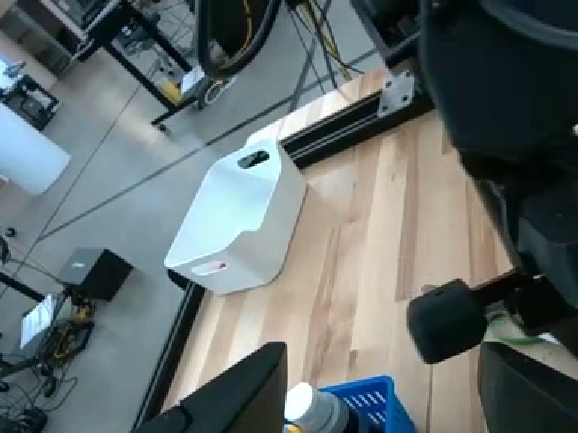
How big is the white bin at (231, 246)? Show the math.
Actual span ≈ 21.4 cm
Edges: (210, 290), (280, 144)
Span in the image = √((280 − 210)² + (290 − 144)²) = 162 px
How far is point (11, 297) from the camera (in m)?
3.913
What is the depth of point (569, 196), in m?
0.205
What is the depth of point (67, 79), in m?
6.101
